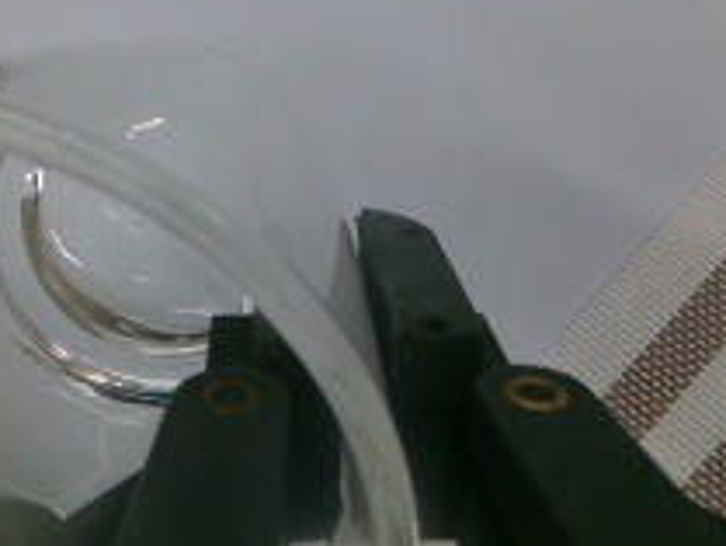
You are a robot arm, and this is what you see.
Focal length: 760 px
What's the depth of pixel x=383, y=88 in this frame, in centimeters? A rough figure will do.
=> 20 centimeters
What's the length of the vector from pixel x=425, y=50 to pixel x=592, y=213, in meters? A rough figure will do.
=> 0.06 meters
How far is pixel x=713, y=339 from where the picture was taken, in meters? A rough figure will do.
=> 0.18 meters
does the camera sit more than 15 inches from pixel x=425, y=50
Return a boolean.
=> False
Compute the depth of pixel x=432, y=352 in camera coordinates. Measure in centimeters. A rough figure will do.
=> 8 centimeters
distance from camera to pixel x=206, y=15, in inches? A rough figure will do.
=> 8 inches
